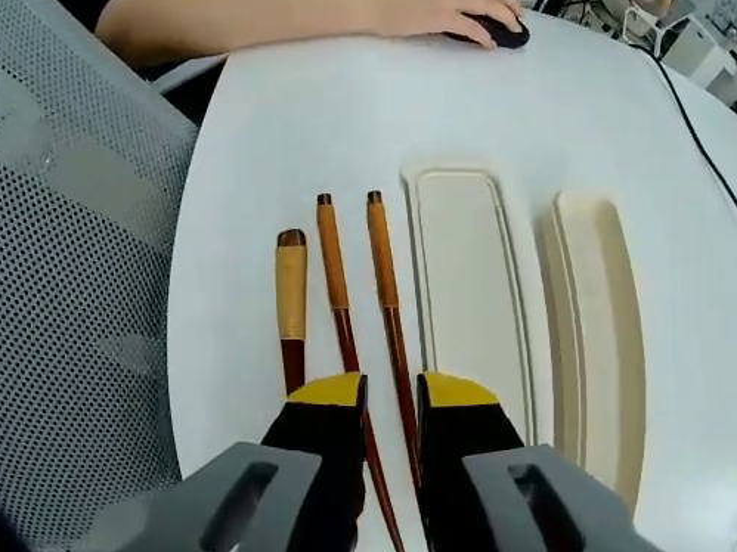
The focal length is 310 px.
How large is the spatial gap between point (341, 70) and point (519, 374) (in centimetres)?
23.3

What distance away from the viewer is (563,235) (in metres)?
0.147

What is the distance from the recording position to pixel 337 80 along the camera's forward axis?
0.193 m

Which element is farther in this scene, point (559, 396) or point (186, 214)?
point (186, 214)

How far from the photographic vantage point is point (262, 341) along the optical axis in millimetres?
146

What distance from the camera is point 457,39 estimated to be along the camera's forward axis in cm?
21.2

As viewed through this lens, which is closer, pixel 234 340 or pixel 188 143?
pixel 234 340

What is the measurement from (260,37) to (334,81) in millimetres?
91

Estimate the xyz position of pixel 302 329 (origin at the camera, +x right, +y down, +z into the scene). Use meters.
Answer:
(-0.031, 0.026, 0.145)

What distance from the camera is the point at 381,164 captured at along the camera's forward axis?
17.3 cm

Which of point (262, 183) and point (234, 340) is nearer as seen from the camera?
point (234, 340)

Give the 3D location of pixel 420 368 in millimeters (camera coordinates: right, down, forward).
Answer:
(24, 45, 144)

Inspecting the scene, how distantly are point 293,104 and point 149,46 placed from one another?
181 mm

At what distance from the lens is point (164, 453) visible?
0.145 meters

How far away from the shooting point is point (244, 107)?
185mm

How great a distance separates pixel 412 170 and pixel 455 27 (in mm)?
147

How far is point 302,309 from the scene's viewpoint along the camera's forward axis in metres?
0.148

